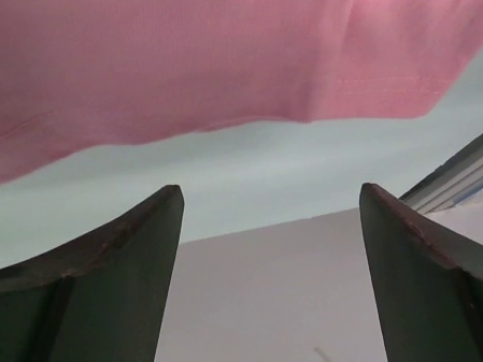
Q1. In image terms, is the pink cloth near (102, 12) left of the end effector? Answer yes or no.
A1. Yes

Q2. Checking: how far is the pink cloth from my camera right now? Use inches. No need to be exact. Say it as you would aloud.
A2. Four inches

